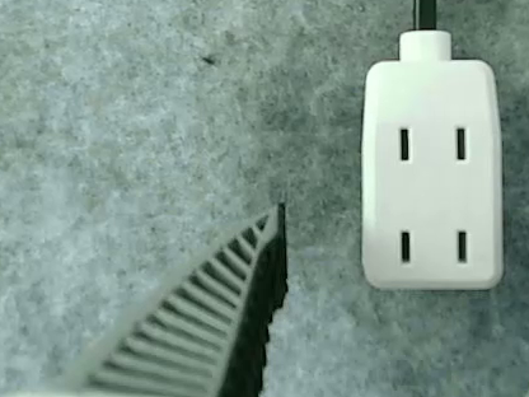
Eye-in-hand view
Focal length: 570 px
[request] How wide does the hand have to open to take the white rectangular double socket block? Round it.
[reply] 1 inch
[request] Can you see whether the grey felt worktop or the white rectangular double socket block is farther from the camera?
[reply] the grey felt worktop
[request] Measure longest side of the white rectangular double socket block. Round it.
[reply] 2 inches
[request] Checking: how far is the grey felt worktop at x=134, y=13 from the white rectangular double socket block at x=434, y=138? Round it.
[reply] 3 inches
